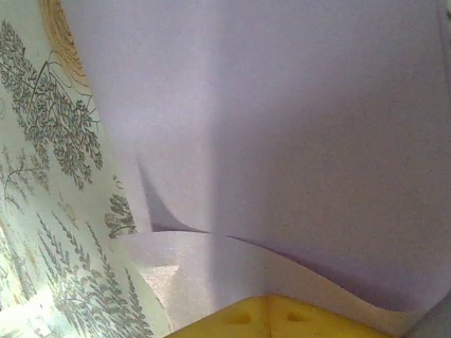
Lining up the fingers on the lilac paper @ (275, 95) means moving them 0cm to the right and 5cm up.
